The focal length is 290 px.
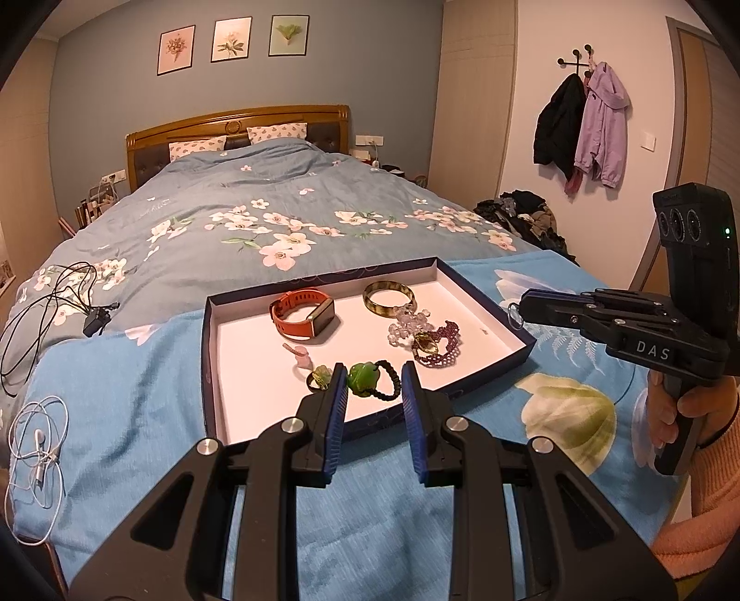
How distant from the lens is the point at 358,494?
0.517ft

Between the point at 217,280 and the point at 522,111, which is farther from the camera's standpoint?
the point at 522,111

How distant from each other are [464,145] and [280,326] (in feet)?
7.75

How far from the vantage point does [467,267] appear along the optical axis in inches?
16.64

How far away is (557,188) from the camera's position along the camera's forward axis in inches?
55.44

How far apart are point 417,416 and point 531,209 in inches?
70.63

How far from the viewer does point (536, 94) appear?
1.27 m

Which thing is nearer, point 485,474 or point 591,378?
point 485,474

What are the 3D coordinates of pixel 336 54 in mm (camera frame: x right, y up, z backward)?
(-292, 1929, -1624)

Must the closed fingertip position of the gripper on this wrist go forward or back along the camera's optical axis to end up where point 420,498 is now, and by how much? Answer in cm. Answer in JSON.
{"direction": "forward", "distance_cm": 2.6}

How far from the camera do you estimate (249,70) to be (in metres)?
1.46

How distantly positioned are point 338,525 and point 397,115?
104.92 inches

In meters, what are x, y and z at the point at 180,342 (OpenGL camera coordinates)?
(-0.205, -0.047, -0.250)

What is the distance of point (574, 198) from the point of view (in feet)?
4.29

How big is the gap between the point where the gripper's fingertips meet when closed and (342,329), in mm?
167

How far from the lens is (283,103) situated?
1.73m

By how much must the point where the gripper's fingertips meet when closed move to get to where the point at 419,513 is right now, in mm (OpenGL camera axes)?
(31, -107, -16)

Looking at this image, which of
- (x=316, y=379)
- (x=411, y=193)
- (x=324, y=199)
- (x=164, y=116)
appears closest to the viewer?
(x=316, y=379)

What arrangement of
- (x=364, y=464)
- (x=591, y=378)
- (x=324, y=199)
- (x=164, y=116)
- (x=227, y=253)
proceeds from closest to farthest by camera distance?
(x=364, y=464)
(x=591, y=378)
(x=227, y=253)
(x=324, y=199)
(x=164, y=116)

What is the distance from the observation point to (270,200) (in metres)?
0.88

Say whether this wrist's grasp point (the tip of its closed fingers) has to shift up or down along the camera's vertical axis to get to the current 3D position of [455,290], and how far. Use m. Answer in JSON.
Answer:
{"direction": "up", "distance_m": 0.046}

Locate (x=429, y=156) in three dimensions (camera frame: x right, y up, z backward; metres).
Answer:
(0.547, 1.370, -2.485)

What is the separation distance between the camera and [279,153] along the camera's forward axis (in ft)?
5.20

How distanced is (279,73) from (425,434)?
240.9cm

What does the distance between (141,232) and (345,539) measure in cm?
96.6

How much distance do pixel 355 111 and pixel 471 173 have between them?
108.1cm

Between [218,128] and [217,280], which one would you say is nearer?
[217,280]
